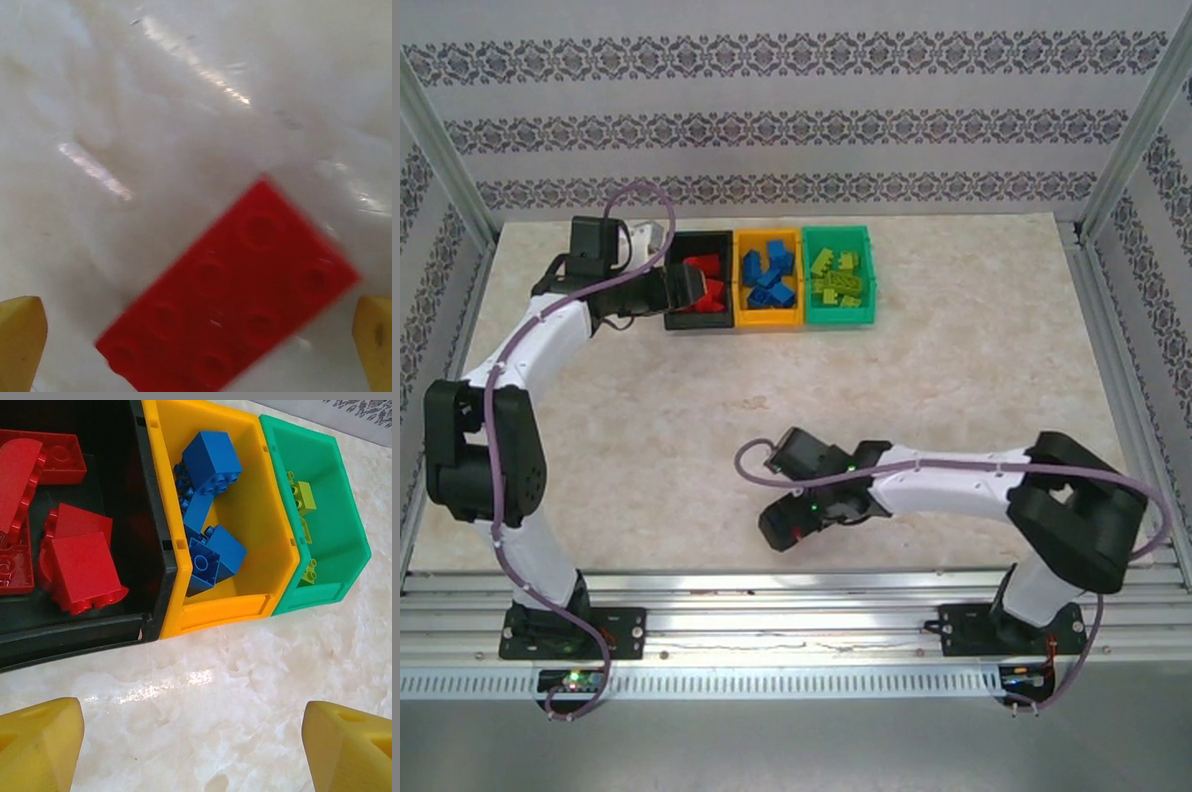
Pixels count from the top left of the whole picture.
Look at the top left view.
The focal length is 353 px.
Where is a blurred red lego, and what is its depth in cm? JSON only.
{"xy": [230, 289], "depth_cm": 8.2}
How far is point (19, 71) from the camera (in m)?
0.11
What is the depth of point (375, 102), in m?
0.09
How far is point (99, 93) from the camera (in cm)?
10.2
